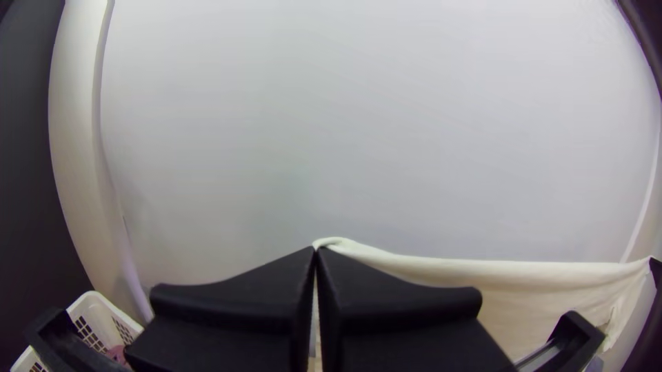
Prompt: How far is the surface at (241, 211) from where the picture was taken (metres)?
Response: Around 0.414 m

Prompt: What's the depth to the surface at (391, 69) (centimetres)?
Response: Around 28.7 cm

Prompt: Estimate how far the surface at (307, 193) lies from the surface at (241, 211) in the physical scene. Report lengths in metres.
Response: Around 0.130 m

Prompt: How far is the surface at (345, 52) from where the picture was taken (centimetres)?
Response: Around 29.0 cm

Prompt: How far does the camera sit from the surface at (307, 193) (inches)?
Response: Around 14.9 in

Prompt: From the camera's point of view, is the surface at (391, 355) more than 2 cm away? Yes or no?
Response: Yes

